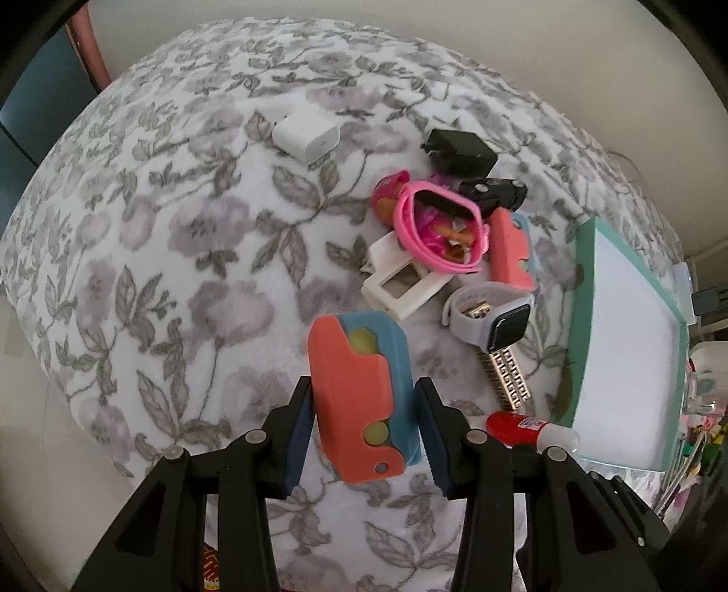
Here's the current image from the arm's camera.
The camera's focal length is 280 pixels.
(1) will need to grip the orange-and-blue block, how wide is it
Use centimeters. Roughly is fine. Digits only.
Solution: 4
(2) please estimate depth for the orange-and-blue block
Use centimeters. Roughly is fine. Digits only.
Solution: 10
